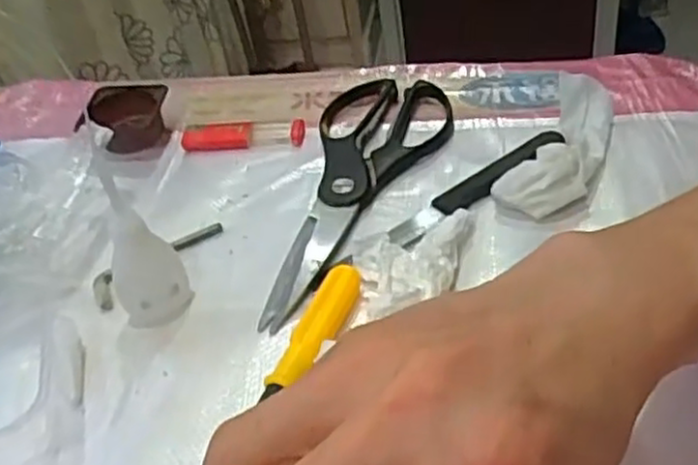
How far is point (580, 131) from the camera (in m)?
0.43
